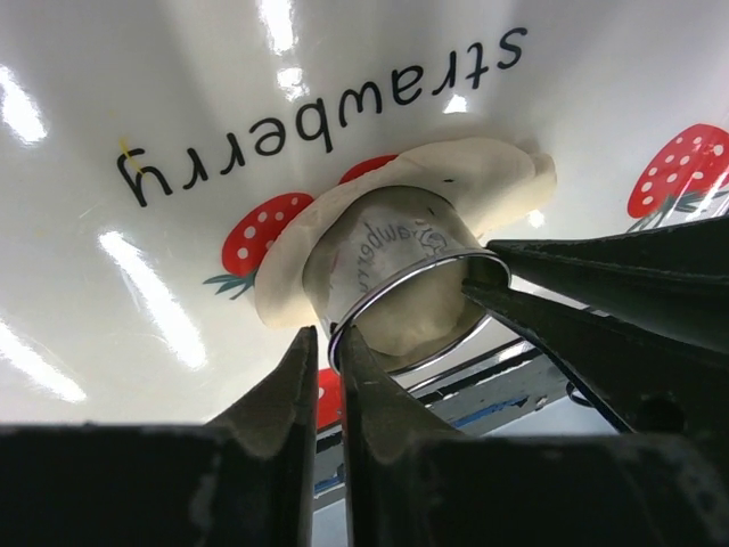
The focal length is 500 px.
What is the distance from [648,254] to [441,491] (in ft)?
0.30

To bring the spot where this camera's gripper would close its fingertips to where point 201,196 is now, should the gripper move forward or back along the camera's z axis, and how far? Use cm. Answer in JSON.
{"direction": "back", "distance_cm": 2.5}

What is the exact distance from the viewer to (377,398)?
9.1cm

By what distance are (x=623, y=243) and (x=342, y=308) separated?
7.0 cm

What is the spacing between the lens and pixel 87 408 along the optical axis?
0.557ft

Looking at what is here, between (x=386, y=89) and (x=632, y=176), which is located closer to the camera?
(x=386, y=89)

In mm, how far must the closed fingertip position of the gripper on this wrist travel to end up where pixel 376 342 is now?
20

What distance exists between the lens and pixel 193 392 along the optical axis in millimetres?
191

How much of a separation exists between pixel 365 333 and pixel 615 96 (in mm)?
111

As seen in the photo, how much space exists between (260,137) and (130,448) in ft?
0.32

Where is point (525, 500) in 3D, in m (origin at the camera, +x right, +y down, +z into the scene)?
(0.010, 0.015, 0.033)

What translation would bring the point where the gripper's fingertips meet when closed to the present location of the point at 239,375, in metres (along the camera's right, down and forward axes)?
(-0.040, 0.022, 0.047)

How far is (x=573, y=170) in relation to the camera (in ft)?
0.60

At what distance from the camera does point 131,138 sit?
0.10 meters

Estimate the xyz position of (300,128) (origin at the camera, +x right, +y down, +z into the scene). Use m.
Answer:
(-0.016, -0.036, 0.121)

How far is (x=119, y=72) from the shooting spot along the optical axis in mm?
93

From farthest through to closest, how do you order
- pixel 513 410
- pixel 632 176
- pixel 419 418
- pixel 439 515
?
pixel 513 410 → pixel 632 176 → pixel 419 418 → pixel 439 515

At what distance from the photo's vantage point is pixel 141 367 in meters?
0.17

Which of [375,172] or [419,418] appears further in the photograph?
[375,172]

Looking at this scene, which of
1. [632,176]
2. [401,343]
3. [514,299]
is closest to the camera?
[514,299]

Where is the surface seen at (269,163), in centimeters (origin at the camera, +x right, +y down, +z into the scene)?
(-2.5, -2.8, 12.5)

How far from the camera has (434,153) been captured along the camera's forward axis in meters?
0.14

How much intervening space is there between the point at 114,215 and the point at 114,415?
0.10 metres

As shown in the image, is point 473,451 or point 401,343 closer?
point 473,451

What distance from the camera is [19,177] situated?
0.10m

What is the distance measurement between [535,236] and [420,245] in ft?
0.31

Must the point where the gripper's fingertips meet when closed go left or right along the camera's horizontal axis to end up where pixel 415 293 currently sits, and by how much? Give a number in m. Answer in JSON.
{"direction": "right", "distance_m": 0.027}
